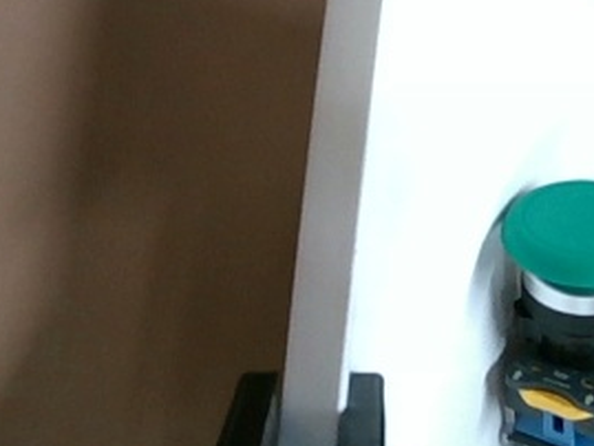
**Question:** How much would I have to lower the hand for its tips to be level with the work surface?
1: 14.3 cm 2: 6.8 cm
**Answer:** 2: 6.8 cm

